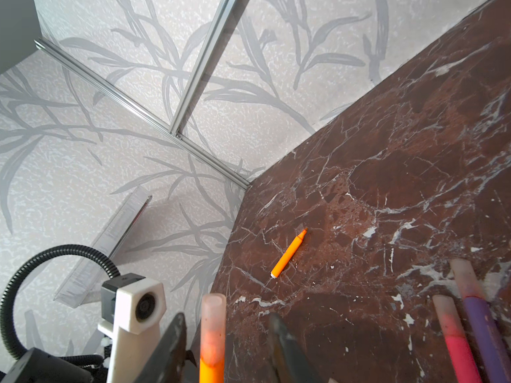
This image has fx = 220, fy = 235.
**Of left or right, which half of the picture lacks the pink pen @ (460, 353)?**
left

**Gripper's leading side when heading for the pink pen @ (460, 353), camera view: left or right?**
right

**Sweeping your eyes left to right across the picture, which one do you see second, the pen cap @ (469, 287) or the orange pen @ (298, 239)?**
the pen cap

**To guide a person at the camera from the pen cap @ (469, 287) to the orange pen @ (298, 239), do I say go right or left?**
left

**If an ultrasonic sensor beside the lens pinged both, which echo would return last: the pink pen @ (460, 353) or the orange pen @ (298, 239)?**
the orange pen

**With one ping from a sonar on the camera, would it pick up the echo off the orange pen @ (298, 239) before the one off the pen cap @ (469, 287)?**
no

